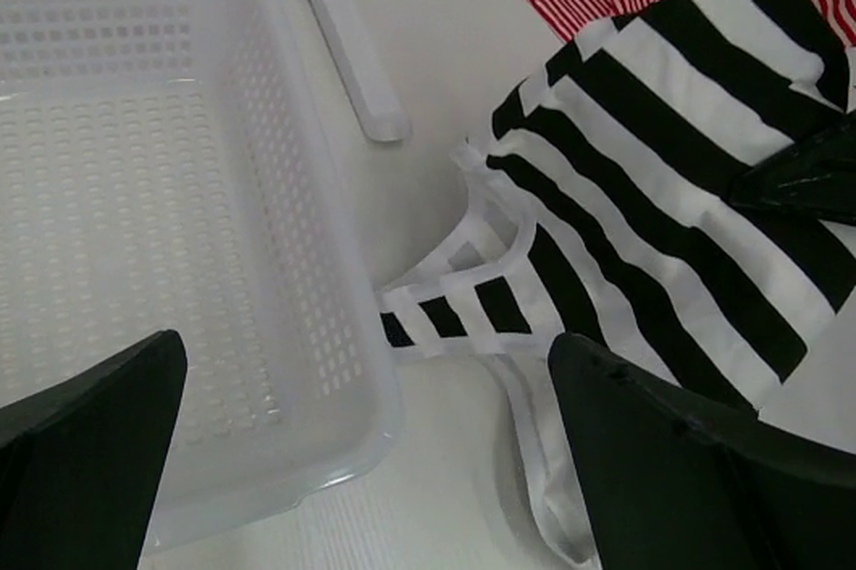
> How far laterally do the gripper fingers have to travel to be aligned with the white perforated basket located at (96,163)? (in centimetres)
19.6 cm to the left.
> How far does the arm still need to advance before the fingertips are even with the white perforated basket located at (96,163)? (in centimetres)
Approx. 25.1 cm.
